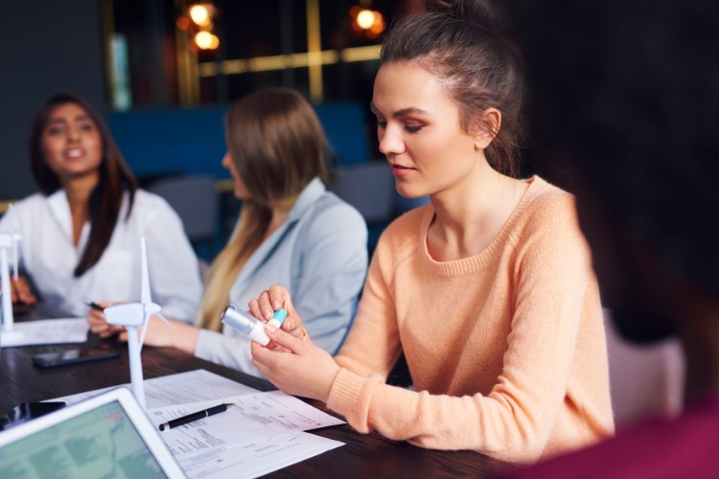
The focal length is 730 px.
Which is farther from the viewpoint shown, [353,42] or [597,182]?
[353,42]

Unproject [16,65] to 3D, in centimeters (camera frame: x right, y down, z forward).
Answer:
(-263, -134, 557)

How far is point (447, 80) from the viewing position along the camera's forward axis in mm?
1312

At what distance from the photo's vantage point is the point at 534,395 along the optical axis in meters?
1.11

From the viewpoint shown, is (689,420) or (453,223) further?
(453,223)

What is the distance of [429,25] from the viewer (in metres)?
1.36

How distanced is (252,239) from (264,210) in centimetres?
10

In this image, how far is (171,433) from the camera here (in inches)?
45.0

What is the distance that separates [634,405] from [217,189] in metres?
4.33

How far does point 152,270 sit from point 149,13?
784cm

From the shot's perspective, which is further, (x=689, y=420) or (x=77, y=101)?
(x=77, y=101)

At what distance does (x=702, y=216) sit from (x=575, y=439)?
974mm

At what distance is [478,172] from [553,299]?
33 cm

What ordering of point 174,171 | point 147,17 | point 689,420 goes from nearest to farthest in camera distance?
1. point 689,420
2. point 174,171
3. point 147,17

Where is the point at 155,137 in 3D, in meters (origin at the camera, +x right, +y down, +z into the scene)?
(-1.99, -1.00, 7.07)

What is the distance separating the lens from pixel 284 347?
121cm

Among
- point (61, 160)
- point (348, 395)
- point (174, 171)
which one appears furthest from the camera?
point (174, 171)

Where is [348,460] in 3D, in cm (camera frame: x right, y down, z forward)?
(-2, 31, 103)

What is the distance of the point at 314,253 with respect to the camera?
198 cm

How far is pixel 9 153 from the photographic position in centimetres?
559

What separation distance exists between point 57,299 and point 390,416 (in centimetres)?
188

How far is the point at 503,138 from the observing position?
4.61ft

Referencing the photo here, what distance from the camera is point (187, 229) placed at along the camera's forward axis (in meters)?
5.03
